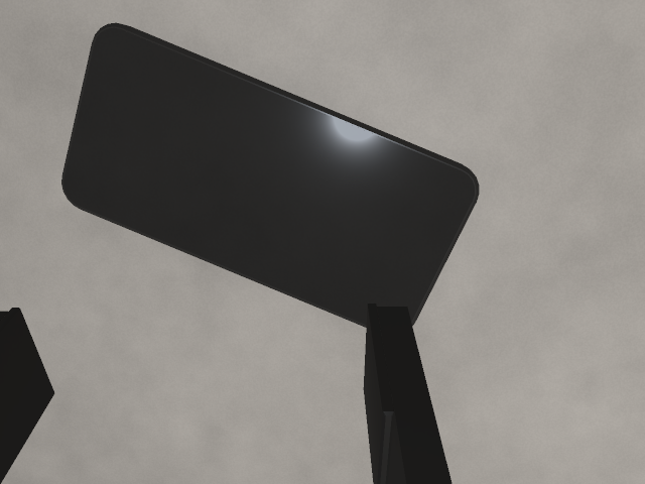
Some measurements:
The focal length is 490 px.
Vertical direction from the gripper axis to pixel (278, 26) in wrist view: up
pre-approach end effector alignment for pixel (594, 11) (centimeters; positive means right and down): [12.1, -5.2]
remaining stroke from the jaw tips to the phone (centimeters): 10.5
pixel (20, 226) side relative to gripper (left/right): left
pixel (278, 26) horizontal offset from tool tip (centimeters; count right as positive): 0.9
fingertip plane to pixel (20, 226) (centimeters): 12.0
